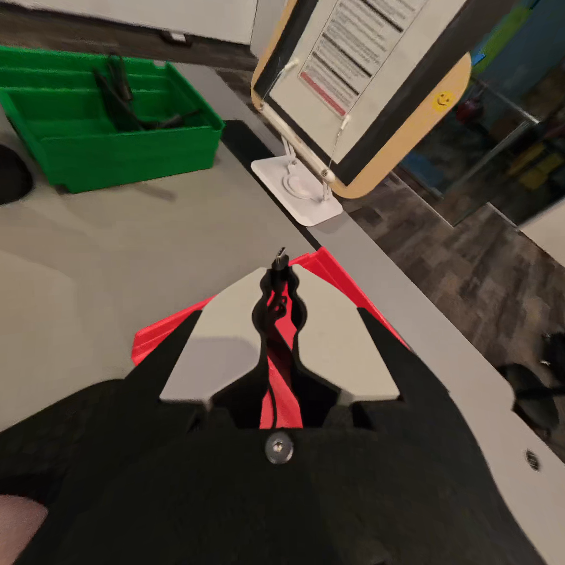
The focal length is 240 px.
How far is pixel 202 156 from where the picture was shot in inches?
19.04

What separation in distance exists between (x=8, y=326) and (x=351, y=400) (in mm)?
404

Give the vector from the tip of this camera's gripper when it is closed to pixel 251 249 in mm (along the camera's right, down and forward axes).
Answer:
(-60, -58, 315)

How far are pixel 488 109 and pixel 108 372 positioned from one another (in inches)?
263.07

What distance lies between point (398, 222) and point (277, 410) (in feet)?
7.090

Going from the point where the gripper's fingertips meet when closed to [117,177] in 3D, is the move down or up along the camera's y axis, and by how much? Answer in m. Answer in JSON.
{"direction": "up", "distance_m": 0.176}

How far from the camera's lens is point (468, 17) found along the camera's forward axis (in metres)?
0.291

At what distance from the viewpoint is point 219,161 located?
1.815 feet

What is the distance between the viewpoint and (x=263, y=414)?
323mm

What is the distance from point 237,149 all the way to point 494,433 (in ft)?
2.692

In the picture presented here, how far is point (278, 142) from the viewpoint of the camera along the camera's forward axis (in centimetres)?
68.3

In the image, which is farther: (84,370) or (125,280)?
(125,280)

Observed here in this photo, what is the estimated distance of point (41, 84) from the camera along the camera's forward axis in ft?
1.325

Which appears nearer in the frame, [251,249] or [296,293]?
[296,293]

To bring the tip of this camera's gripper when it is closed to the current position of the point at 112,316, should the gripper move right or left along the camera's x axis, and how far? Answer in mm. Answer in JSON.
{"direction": "left", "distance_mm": 230}

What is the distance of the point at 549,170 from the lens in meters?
3.002

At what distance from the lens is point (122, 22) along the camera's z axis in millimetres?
2100

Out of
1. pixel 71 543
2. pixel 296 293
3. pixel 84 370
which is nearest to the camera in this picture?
pixel 71 543

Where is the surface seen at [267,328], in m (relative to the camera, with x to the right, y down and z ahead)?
(-0.020, 0.062, 0.323)

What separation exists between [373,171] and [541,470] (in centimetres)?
66.9

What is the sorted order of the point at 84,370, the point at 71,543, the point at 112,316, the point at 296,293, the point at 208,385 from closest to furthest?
the point at 71,543 → the point at 208,385 → the point at 296,293 → the point at 84,370 → the point at 112,316

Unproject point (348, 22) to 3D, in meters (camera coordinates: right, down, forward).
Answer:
(0.102, -0.401, 0.365)

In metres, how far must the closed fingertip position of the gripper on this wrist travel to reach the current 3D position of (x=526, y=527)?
0.641

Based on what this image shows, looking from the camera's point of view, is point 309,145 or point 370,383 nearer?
point 370,383

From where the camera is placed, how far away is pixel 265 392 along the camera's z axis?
0.080 metres

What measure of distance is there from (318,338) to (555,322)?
321.3 cm

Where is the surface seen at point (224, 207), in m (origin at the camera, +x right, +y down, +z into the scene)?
(-0.121, -0.155, 0.489)
